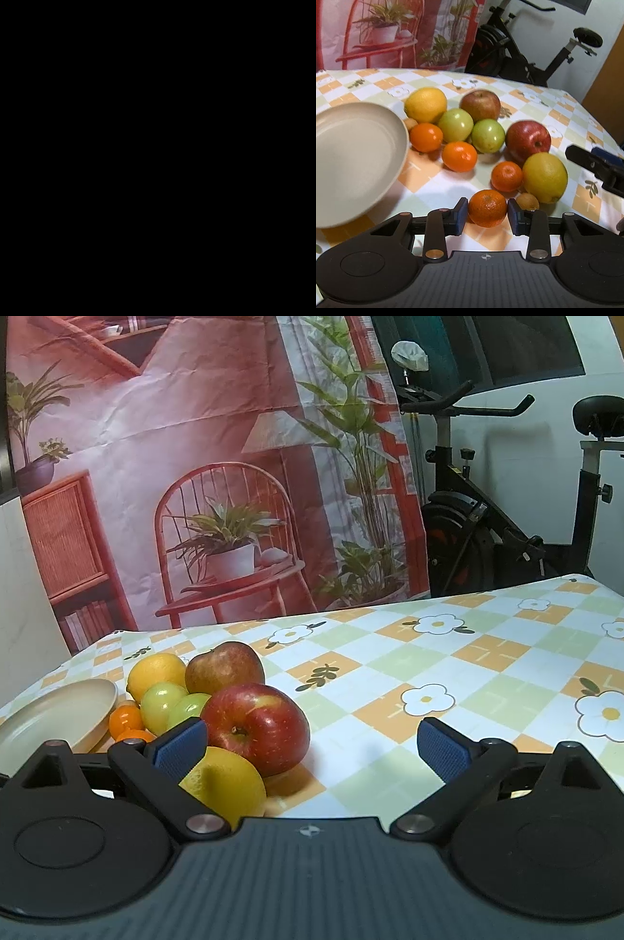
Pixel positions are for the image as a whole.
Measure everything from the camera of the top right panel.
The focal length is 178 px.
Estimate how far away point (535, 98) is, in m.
0.440
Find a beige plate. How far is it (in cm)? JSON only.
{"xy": [348, 152], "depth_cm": 17.5}
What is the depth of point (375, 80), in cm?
31.0
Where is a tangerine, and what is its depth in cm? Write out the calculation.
Pixel: (488, 208)
Edge pixels: (487, 189), (487, 228)
Span in pixels = 228 - 189 = 39 px
Actual span ≈ 3.5 cm
Distance from the camera = focal length * actual span / span in pixels = 178 * 3.5 / 39 = 16.0 cm
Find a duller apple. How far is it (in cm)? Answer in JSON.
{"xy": [480, 104], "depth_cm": 23.7}
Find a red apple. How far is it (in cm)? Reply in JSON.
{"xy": [528, 140], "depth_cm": 21.7}
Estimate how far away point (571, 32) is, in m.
0.984
